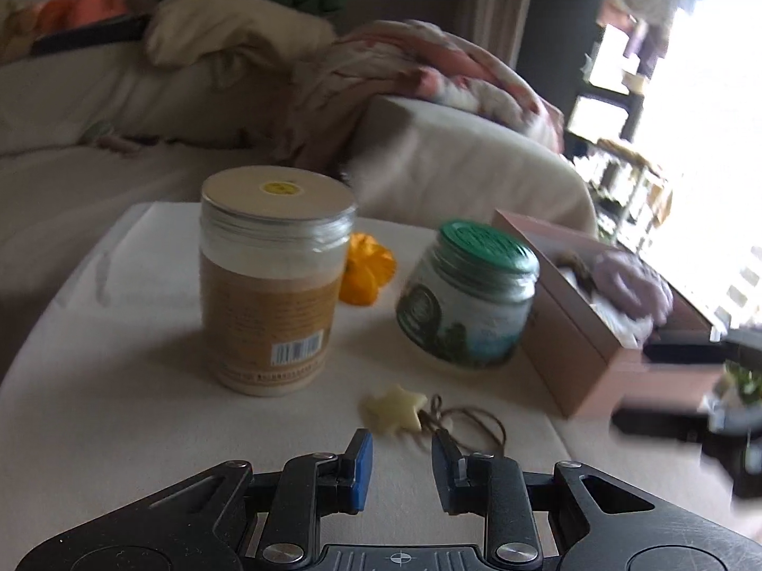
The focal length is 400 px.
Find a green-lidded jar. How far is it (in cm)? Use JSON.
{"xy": [464, 304], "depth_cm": 22.0}
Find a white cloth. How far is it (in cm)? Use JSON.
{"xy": [107, 409], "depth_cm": 16.1}
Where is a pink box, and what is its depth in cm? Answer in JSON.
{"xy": [587, 371], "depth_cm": 23.5}
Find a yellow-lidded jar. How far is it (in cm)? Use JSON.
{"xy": [275, 228], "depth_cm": 14.5}
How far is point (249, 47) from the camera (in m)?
0.644
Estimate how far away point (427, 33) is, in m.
0.503
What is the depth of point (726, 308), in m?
1.726
